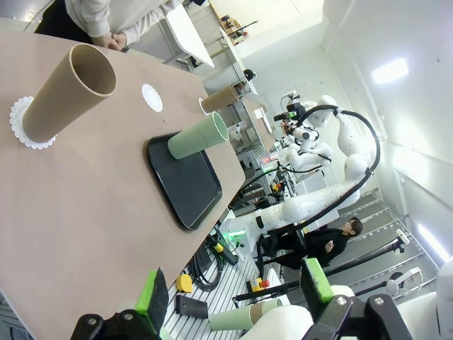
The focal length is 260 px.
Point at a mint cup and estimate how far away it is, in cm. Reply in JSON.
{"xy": [209, 132], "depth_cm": 64.6}
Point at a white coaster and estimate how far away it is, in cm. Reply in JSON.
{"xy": [151, 97], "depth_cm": 72.6}
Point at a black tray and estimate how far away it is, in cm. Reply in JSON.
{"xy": [187, 180], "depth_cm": 73.8}
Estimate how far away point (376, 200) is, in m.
4.852
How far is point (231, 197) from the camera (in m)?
1.004
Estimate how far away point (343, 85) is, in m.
4.640
